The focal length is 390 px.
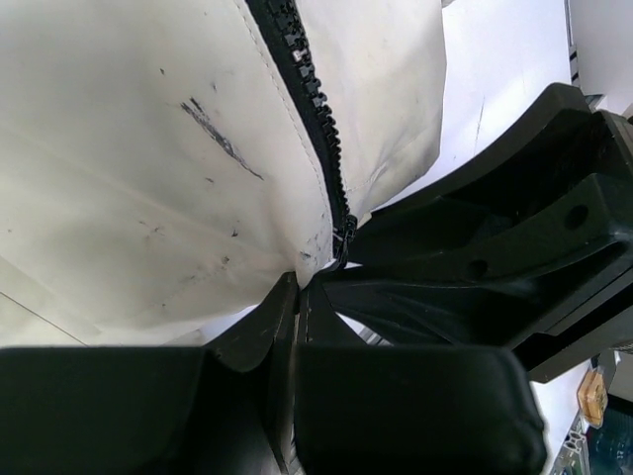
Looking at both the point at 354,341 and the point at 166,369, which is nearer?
the point at 166,369

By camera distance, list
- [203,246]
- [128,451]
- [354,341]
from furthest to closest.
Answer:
[203,246]
[354,341]
[128,451]

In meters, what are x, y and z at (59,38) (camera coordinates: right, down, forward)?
(-0.093, -0.072, 0.138)

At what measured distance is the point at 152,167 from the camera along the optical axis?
163mm

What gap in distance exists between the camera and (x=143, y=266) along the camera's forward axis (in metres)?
0.175

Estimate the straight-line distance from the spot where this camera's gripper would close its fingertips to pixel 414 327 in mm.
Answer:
54

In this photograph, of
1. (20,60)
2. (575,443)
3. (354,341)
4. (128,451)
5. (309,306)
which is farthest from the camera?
(575,443)

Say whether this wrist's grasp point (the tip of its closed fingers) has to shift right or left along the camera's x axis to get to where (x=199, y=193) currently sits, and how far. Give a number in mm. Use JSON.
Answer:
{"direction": "left", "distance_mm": 44}

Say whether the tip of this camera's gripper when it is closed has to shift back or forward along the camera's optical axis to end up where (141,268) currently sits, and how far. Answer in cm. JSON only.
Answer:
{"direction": "forward", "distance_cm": 2.5}

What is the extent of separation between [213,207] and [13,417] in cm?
14.2

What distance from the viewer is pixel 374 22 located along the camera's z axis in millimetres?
154

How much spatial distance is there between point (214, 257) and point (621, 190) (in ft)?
0.493

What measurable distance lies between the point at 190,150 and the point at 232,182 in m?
0.022

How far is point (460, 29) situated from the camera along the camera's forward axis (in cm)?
33.3

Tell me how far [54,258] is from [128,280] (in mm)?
30

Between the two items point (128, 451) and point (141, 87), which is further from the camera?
point (141, 87)

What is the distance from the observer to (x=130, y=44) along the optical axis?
0.143m

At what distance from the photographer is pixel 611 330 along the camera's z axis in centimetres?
12.6

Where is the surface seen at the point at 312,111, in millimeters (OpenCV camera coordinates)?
(-2, -43, 132)

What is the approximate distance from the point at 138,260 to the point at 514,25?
426 millimetres

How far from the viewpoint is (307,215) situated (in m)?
0.144

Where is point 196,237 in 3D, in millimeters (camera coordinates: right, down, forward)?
(-55, 0, 175)

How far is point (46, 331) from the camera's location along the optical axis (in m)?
0.165

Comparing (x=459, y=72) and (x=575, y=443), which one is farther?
(x=575, y=443)

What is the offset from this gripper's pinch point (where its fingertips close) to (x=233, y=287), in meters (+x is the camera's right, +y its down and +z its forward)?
(-0.032, 0.006, 0.028)

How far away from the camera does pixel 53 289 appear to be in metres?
0.163

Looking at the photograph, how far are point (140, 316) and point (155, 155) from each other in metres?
0.075
